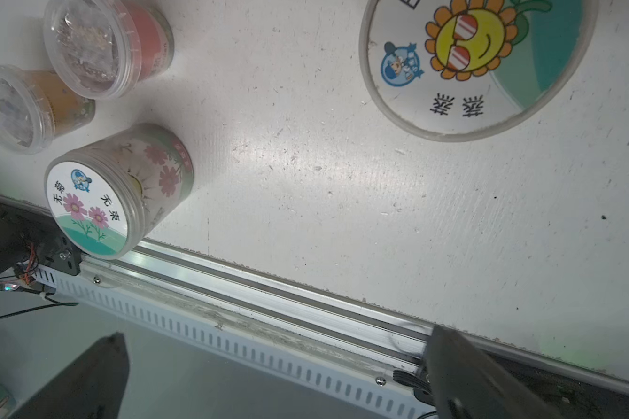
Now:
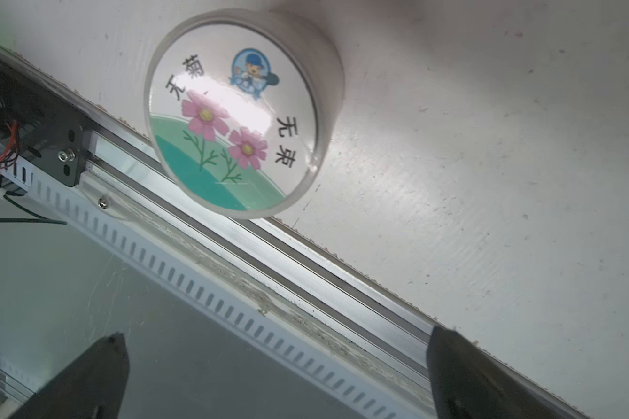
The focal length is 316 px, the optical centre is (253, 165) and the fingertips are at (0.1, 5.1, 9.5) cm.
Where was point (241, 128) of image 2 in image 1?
[91, 208]
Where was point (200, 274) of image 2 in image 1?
[172, 312]
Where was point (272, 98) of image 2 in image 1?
[94, 189]
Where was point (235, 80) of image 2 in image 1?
[76, 186]
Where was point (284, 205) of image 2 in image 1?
[131, 241]
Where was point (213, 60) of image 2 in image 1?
[64, 180]
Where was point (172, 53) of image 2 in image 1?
[49, 183]
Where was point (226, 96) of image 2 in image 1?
[78, 195]
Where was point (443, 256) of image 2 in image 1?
[303, 239]
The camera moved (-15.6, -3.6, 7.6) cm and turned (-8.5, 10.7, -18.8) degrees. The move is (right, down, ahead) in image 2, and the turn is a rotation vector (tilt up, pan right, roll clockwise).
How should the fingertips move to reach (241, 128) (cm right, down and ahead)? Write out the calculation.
In image 1: (91, 208)
Lens distortion: small
Without the rotation = (91, 208) rotated by (8.5, -10.7, 18.8) degrees = (10, 92)
Disparity in x = 10 - 241 = -231 px
Pixels from centre = 10 - 253 = -243 px
Depth = (focal length * move right - pixels from centre * move ahead) / disparity = (316 * (-15.6) - (-243) * 7.6) / (-231) = (-4929.6 - (-1846.8)) / (-231) = -3082.8 / (-231) = 13.3 cm
Right of the camera ~ -0.5 cm
Down from the camera ~ -1.4 cm
Offset = (right, down, depth) - fingertips = (-0.5, -1.4, 13.3) - (0.1, 5.1, 9.5) = (-0.6, -6.5, 3.8) cm
If I closed now, would that point be between the fingertips? no
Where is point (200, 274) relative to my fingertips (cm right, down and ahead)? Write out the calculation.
In image 1: (172, 312)
Lens distortion: small
Without the rotation = (172, 312) rotated by (8.5, -10.7, 18.8) degrees = (74, 224)
Disparity in x = 74 - 200 = -126 px
Pixels from centre = 74 - 253 = -179 px
Depth = (focal length * move right - pixels from centre * move ahead) / disparity = (316 * (-15.6) - (-179) * 7.6) / (-126) = (-4929.6 - (-1360.4)) / (-126) = -3569.2 / (-126) = 28.3 cm
Right of the camera ~ -4.8 cm
Down from the camera ~ 9.2 cm
Offset = (right, down, depth) - fingertips = (-4.8, 9.2, 28.3) - (0.1, 5.1, 9.5) = (-4.9, 4.1, 18.8) cm
If I closed now, would that point be between the fingertips? no
